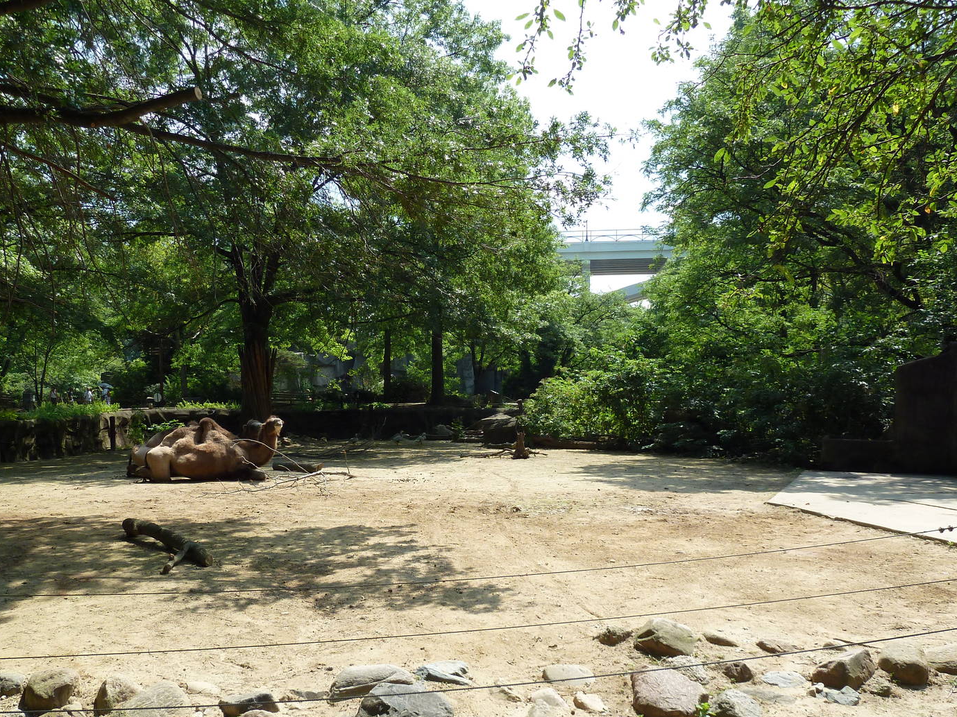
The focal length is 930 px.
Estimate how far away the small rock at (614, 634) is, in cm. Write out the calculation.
Endpoints: (599, 633), (629, 638)
Physical span ≈ 22.8 cm
Span in the image = √((629 − 599)² + (638 − 633)²) = 30 px
Distance = focal length × physical span / span in the image = 930 × 22.8 / 30 = 706.8 cm
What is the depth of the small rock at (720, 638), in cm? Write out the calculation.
Endpoints: (703, 636), (738, 643)
Physical span ≈ 26.2 cm
Span in the image = √((738 − 703)² + (643 − 636)²) = 36 px
Distance = focal length × physical span / span in the image = 930 × 26.2 / 36 = 676.8 cm
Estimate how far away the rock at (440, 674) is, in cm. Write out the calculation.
Endpoints: (415, 672), (471, 680)
Physical span ≈ 36.2 cm
Span in the image = √((471 − 415)² + (680 − 672)²) = 57 px
Distance = focal length × physical span / span in the image = 930 × 36.2 / 57 = 590.6 cm
